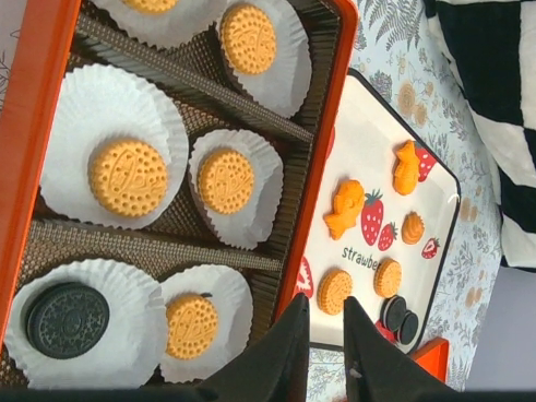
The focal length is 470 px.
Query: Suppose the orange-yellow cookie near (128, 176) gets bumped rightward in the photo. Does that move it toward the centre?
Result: yes
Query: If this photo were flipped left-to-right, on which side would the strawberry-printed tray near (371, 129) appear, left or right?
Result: left
